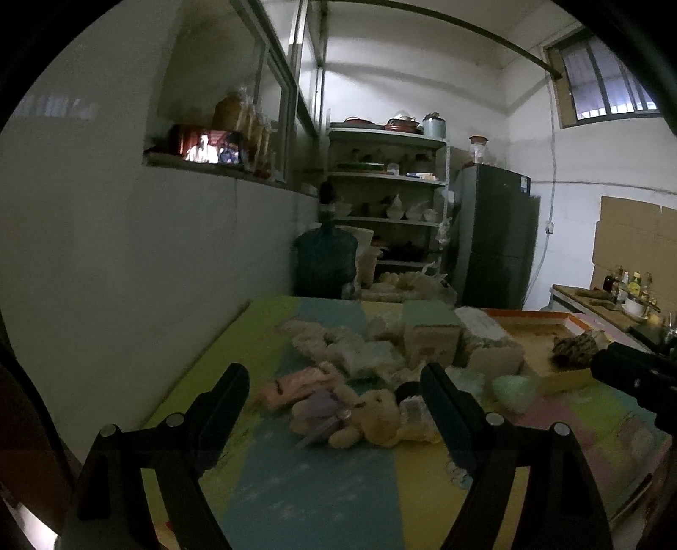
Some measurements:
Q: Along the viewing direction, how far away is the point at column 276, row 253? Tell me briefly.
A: The distance between the lens and the point at column 276, row 253 is 79.0 centimetres.
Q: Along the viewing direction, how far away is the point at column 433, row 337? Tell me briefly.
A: The distance between the lens and the point at column 433, row 337 is 30.8 centimetres.
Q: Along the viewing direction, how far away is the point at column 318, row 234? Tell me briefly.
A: The distance between the lens and the point at column 318, row 234 is 107.5 centimetres.
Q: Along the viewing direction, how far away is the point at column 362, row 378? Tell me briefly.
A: The distance between the lens and the point at column 362, row 378 is 29.3 centimetres.
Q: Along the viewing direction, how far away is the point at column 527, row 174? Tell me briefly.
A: The distance between the lens and the point at column 527, row 174 is 179.8 centimetres.
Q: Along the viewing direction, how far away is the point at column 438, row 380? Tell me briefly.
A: The distance between the lens and the point at column 438, row 380 is 9.8 centimetres.
